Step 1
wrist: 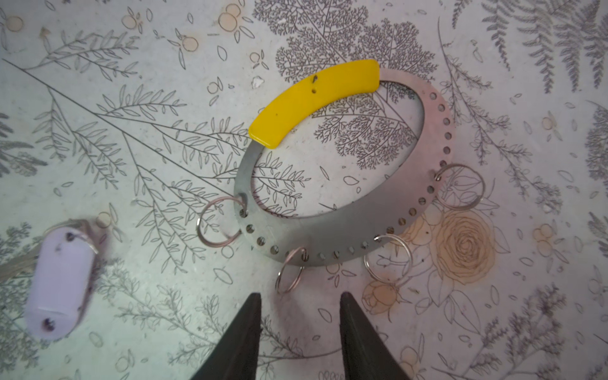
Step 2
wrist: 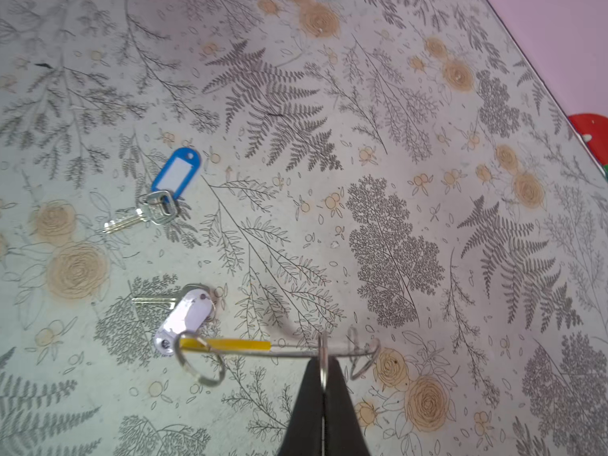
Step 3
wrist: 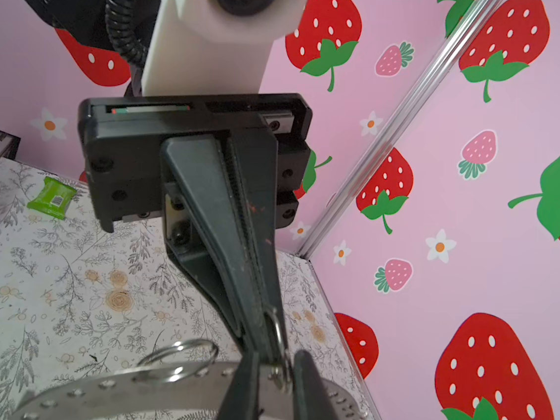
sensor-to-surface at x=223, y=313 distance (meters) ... 0.129
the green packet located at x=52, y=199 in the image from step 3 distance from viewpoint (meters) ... 0.562
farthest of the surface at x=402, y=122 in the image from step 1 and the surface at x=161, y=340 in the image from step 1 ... surface at x=402, y=122 in the image from step 1
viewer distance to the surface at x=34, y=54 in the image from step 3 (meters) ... 0.570
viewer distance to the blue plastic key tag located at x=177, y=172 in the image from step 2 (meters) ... 0.233
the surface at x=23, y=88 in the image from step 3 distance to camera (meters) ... 0.594
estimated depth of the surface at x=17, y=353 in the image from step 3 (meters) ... 0.384
